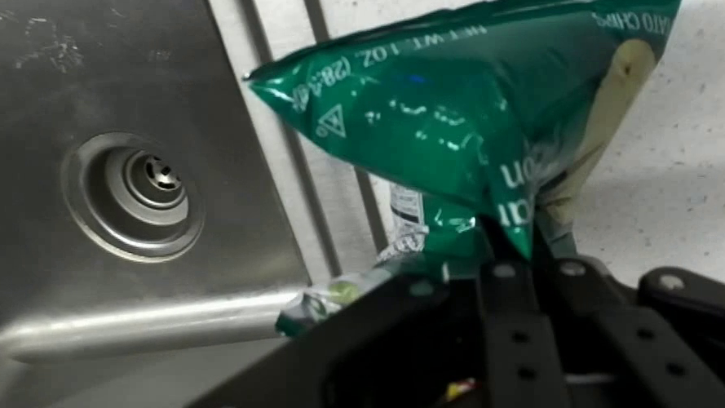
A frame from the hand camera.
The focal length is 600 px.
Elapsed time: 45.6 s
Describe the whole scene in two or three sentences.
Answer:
A black gripper has hold of a shiny green chip bag above a pale speckled countertop. To the left is a stainless steel sink with a round drain.
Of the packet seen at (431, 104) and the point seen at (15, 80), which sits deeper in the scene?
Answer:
the point seen at (15, 80)
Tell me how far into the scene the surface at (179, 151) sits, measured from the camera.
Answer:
46.1 cm
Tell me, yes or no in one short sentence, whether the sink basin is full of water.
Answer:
No, the sink basin is not full of water.
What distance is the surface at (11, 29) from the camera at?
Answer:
43.2 cm
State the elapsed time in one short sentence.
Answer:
The elapsed time is 45.6 s.
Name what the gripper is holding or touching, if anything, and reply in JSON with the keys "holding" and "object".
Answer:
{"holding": true, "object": "green chip bag"}
